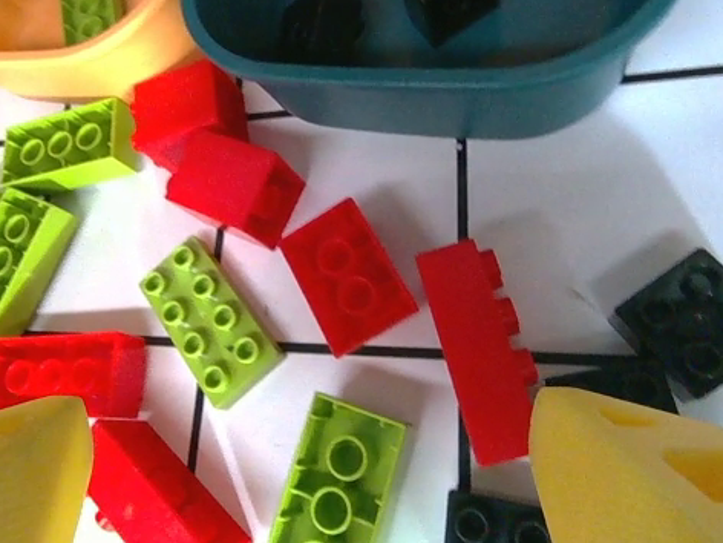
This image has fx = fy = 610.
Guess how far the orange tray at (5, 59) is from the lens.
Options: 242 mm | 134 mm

242 mm

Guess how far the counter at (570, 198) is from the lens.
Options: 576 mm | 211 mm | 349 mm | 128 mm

211 mm

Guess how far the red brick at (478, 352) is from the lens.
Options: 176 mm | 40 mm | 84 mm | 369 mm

176 mm

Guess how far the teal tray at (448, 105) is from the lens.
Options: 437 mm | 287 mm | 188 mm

188 mm

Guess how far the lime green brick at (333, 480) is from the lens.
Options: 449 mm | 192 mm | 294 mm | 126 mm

192 mm

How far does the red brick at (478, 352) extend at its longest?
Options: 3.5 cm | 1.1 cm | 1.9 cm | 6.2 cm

6.2 cm

